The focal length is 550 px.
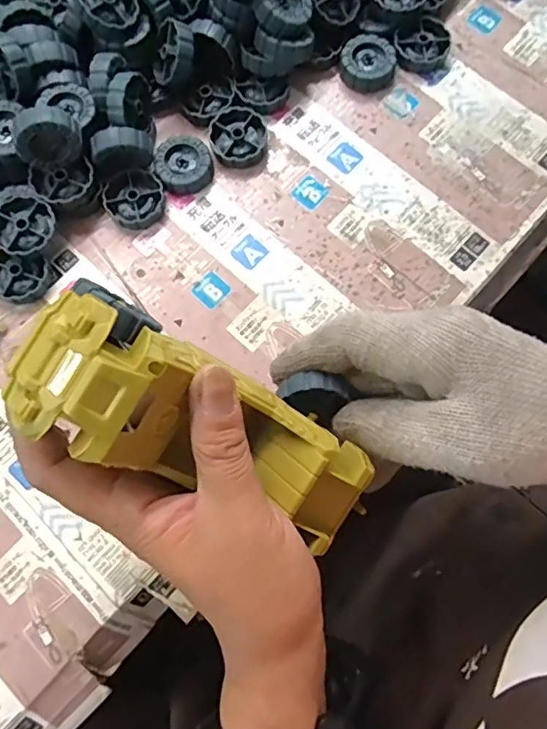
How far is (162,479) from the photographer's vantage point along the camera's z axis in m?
0.24

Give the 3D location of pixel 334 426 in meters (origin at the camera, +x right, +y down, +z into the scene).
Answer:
(0.031, 0.031, 0.279)

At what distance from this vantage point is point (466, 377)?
238mm

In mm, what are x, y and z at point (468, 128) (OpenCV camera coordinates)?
(136, -164, 378)

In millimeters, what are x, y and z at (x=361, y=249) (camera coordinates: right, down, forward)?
(58, -76, 359)

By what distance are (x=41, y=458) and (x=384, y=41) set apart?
1.161ft

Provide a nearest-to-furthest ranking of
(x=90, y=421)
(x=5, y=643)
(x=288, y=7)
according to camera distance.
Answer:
(x=90, y=421)
(x=5, y=643)
(x=288, y=7)

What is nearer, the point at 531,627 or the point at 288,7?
the point at 531,627

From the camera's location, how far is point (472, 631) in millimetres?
325

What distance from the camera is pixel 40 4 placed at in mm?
378

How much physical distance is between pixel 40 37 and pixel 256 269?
0.20 m

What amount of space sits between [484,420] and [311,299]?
152 mm

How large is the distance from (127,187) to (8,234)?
0.263 feet

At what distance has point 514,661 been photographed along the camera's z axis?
0.908ft

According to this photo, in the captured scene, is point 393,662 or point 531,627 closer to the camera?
point 531,627

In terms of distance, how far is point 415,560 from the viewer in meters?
0.39

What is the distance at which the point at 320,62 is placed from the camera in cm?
38.4

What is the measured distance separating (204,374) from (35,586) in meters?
0.20

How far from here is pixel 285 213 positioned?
36.8cm

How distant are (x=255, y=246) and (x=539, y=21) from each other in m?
0.27

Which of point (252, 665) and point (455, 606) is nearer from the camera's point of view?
point (252, 665)

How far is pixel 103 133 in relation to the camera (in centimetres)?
34.5

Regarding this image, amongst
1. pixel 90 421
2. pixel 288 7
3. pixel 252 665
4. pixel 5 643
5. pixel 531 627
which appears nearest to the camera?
pixel 90 421
